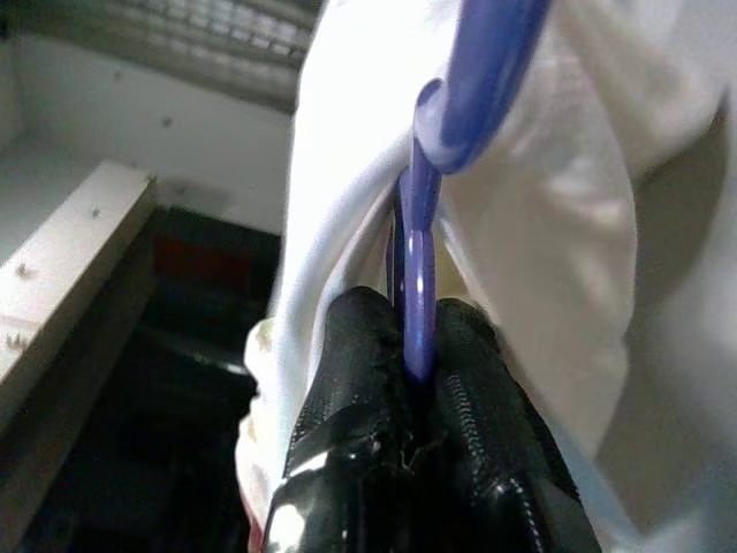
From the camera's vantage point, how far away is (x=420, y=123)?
0.062 metres

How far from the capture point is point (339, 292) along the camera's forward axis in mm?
103

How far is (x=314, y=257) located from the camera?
0.107 m

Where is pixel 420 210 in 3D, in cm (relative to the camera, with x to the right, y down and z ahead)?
(0.9, -1.0, 7.7)

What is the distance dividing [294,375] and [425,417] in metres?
0.061

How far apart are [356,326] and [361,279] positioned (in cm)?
2.7

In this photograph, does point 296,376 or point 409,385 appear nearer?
point 409,385

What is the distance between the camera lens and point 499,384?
0.214 feet

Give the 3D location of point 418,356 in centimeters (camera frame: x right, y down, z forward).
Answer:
(0.7, 1.3, 6.9)

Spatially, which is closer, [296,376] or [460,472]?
[460,472]

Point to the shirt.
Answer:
[553, 229]

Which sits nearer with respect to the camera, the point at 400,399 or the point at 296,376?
the point at 400,399

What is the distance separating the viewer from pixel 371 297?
8.9cm

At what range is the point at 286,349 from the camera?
0.117 m

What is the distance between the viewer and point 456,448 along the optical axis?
60mm

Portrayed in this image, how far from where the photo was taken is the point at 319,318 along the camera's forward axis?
11.1 centimetres
